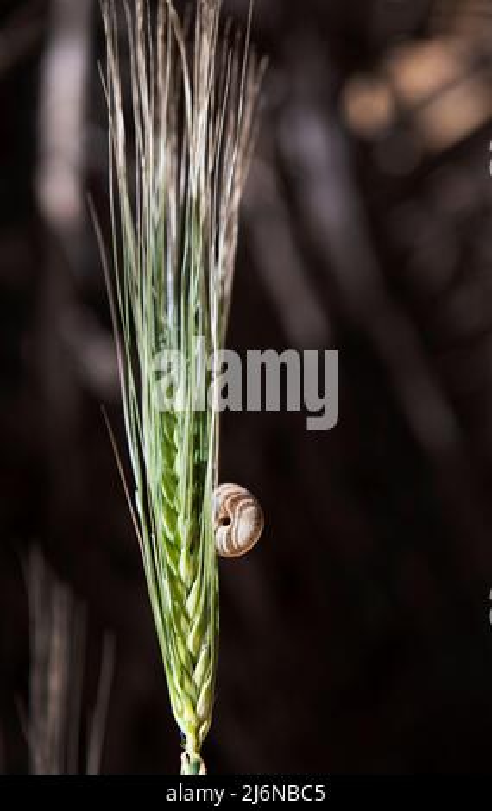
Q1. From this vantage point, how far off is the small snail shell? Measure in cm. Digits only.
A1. 26.7

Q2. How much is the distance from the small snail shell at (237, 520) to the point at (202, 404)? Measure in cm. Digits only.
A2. 2.9

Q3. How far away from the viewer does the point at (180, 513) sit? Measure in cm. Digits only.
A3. 24.8

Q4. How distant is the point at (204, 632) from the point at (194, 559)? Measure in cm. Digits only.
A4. 1.2

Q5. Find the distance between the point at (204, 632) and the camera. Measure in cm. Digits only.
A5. 25.0

